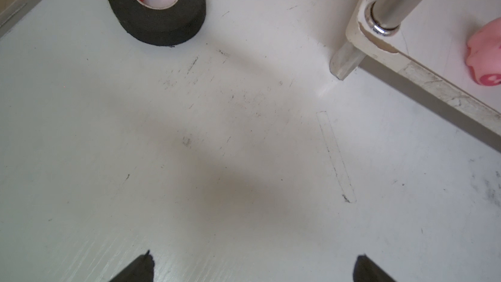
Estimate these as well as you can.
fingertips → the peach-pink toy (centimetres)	21.7
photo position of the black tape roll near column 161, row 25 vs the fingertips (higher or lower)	higher
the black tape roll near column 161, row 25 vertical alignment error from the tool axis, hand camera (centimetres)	10.1 up
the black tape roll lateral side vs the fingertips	left
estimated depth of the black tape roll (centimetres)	18.4
